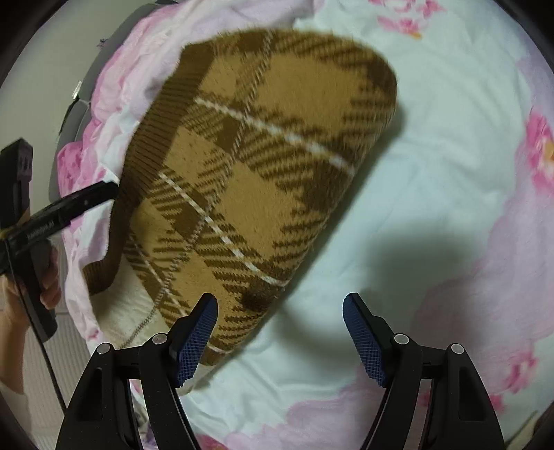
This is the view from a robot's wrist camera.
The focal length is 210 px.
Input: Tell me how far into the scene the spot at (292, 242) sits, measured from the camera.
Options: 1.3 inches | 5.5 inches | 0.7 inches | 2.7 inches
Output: 5.5 inches
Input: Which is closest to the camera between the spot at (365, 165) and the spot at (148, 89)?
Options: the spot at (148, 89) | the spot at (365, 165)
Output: the spot at (365, 165)
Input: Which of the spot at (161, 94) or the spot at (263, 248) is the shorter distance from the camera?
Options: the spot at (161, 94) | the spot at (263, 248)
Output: the spot at (263, 248)
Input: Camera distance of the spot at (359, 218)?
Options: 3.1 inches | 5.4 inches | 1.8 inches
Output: 5.4 inches
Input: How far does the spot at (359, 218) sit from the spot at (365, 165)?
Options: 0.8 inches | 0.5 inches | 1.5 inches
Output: 1.5 inches
